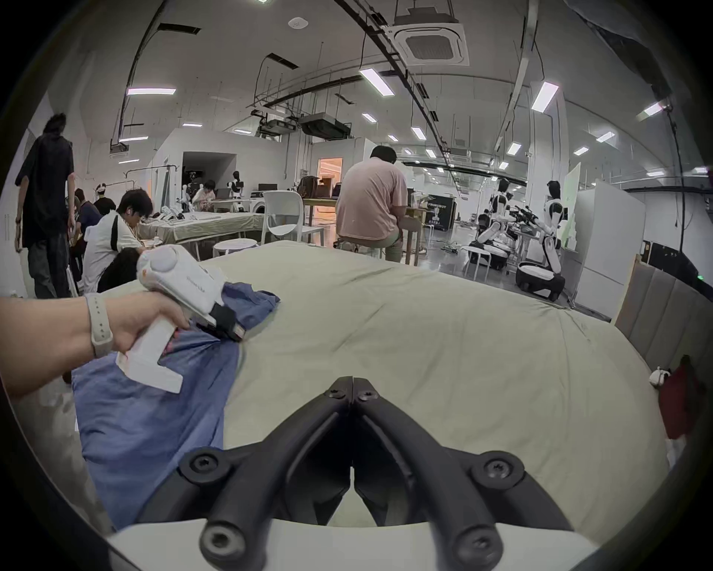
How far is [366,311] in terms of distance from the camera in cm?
52.3

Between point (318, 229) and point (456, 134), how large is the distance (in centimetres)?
758.2

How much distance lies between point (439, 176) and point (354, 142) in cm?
326.5

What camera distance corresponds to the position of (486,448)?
192 mm

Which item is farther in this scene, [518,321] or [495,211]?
[495,211]

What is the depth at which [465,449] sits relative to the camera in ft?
0.643

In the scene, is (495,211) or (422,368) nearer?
(422,368)

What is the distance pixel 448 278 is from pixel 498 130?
8.024m

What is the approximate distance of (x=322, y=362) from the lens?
0.341m

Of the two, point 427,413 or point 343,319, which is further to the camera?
point 343,319

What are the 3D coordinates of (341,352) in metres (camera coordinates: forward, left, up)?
(0.371, 0.028, -0.120)

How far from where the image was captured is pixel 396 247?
1.764 m

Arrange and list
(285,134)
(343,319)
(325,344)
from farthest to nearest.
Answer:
(285,134) > (343,319) > (325,344)

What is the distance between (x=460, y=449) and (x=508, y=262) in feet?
13.402

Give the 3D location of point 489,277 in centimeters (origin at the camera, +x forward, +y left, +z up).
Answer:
(262.8, -189.1, 11.3)

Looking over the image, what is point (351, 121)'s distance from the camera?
6290 millimetres

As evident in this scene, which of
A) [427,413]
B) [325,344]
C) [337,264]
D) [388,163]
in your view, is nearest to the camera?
[427,413]

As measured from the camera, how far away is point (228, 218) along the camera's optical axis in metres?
1.645

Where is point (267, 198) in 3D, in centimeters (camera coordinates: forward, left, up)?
(157.6, 74.4, 72.8)

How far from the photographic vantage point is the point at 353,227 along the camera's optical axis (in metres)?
1.388

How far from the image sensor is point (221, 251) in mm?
1161

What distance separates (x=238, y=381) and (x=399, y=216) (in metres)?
1.480

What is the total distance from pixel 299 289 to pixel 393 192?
107.8 centimetres
